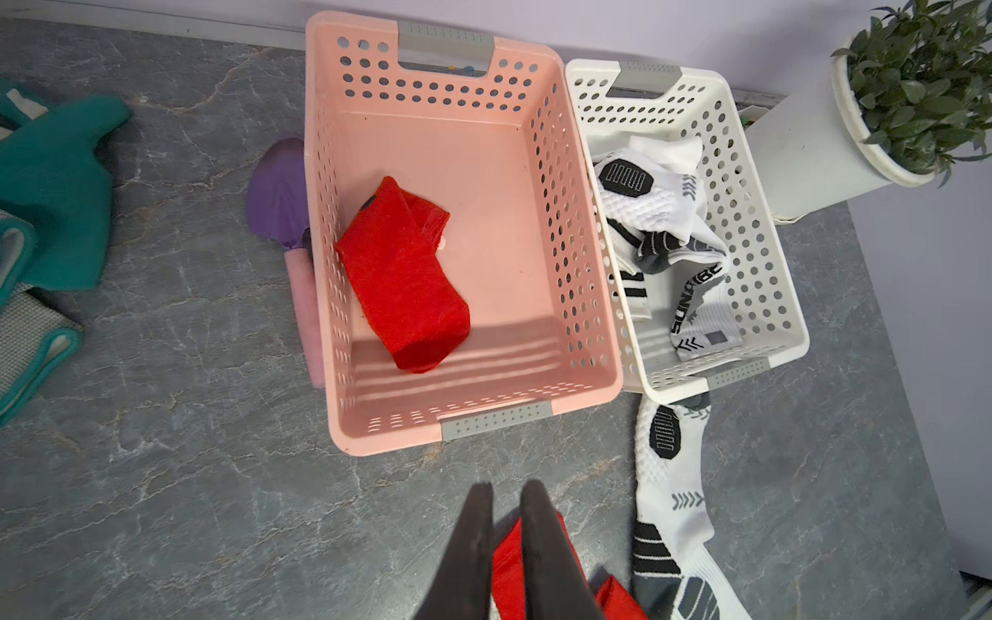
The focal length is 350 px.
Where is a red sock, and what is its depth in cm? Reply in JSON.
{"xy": [415, 308], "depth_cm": 29.1}
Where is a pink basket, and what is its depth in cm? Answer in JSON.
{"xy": [442, 108], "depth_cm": 34.8}
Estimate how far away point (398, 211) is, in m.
0.296
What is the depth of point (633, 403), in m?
0.368
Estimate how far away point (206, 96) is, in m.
0.300
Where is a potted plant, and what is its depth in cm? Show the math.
Position in the image: (873, 125)
Edges: (860, 32), (895, 182)
Apparent size = sqrt((895 - 860)^2 + (182 - 32)^2) = 154 px
Actual size ≈ 14.7 cm
Distance from the camera = focal length * actual size / apparent size = 350 * 14.7 / 154 = 33.4 cm
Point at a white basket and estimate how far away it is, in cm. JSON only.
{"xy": [694, 108], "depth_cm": 40.8}
